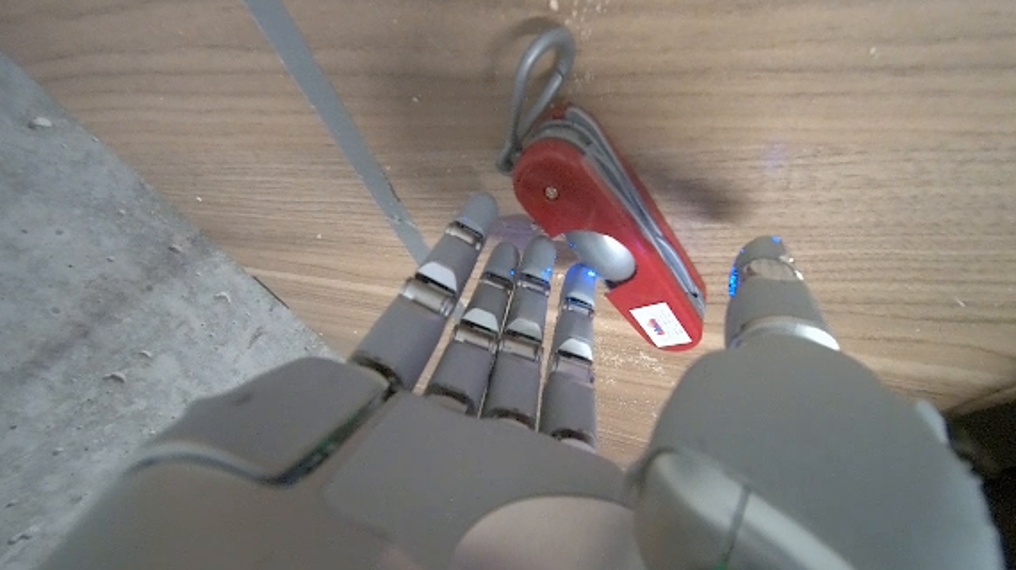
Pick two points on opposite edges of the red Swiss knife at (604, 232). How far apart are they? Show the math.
Real span ~ 12.5 cm
Edge pixels: (517, 69), (668, 350)
Span in pixels = sqrt((668 - 517)**2 + (350 - 69)**2) = 319 px
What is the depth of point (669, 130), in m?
0.14
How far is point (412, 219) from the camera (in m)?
0.22
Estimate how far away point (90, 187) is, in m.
0.26
